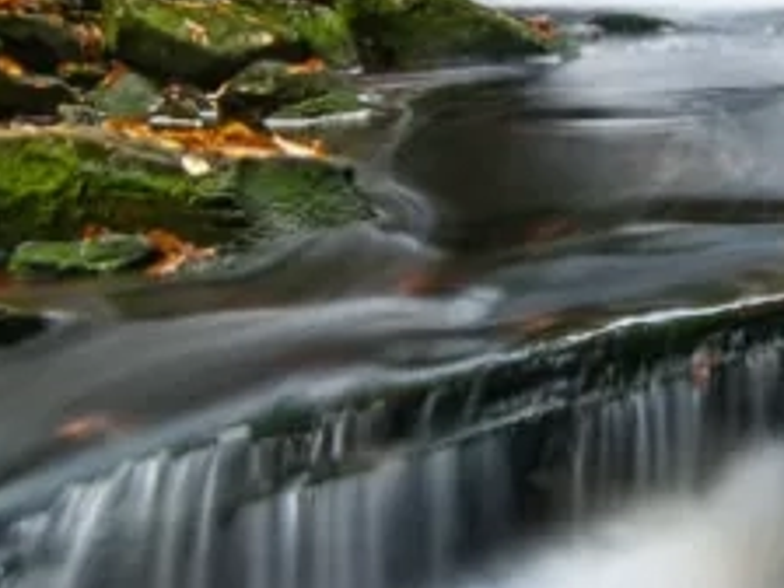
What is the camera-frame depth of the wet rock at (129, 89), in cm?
830.5
